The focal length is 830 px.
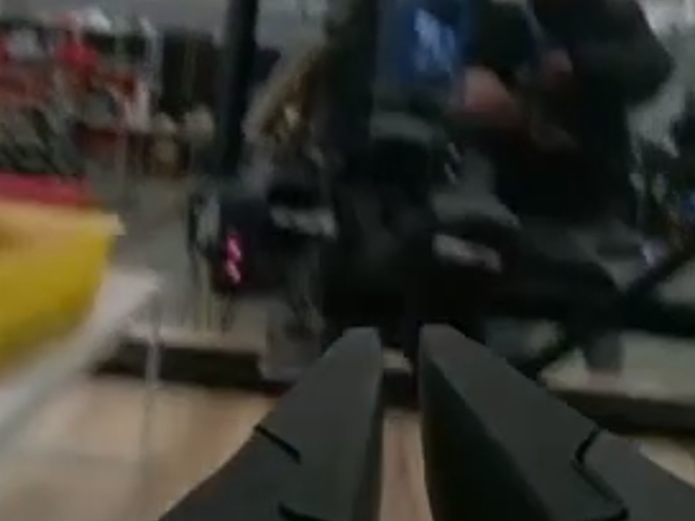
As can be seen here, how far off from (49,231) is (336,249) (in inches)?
8.51

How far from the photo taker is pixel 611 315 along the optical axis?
76.0cm

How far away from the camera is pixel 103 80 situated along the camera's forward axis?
443.6 centimetres

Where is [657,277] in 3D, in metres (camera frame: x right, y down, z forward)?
(0.279, 0.014, 0.754)

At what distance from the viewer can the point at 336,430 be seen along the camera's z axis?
75 millimetres

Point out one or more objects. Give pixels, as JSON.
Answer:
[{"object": "thin slit", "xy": [397, 371]}]

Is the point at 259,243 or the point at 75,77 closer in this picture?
the point at 259,243

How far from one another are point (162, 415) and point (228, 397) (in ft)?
0.25

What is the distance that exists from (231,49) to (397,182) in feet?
2.15

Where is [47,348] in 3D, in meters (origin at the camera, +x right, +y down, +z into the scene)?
(-0.148, 0.043, 0.407)

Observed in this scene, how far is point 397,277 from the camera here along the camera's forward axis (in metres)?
0.58

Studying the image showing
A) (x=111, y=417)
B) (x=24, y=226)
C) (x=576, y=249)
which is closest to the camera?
(x=24, y=226)

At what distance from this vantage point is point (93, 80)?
4.42 metres

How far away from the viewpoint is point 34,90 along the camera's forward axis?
14.296ft

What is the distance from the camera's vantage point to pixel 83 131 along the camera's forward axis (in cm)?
447.8

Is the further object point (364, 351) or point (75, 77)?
point (75, 77)

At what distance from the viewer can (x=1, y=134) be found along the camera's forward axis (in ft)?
14.32

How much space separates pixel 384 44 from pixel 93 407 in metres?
0.68
